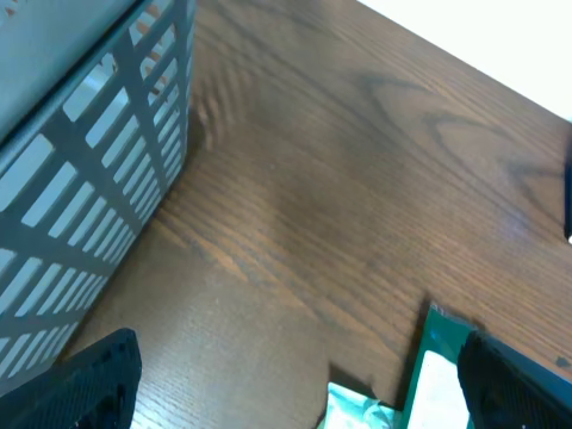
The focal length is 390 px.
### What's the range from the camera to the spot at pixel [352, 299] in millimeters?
Seen from the camera, the spot at pixel [352, 299] lies at a depth of 362 millimetres.

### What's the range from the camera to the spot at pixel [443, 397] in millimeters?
Seen from the camera, the spot at pixel [443, 397] lies at a depth of 310 millimetres.

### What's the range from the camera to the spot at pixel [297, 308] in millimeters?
Seen from the camera, the spot at pixel [297, 308] lies at a depth of 352 millimetres.

